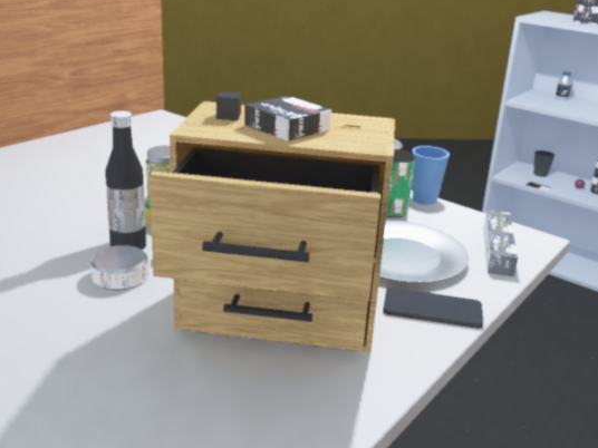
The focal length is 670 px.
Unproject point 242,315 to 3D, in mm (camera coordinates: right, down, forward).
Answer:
(-74, 121, 891)

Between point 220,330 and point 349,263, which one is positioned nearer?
point 349,263

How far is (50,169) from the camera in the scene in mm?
1425

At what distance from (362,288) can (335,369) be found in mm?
174

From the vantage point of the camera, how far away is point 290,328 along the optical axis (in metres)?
0.89

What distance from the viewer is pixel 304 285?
748mm

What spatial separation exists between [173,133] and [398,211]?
0.59 m

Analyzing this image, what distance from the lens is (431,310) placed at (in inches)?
38.87

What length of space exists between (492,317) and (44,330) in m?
0.64

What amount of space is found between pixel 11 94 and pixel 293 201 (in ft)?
3.47

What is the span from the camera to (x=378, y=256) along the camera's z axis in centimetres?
83.8

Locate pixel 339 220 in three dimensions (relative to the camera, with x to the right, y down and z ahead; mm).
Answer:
(43, -4, 707)

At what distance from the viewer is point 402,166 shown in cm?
124.1

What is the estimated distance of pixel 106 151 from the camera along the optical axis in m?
1.54

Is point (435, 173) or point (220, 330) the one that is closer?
point (220, 330)

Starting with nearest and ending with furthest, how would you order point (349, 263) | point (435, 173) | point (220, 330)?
point (349, 263), point (220, 330), point (435, 173)

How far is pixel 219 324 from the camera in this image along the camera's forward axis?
2.959ft

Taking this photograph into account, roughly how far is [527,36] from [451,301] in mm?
1823

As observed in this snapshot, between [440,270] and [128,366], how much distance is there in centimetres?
51.6

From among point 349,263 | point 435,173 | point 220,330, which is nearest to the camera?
point 349,263

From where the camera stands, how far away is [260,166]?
2.827 feet

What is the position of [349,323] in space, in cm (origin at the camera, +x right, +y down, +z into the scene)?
(6.6, 13.0, 87.3)
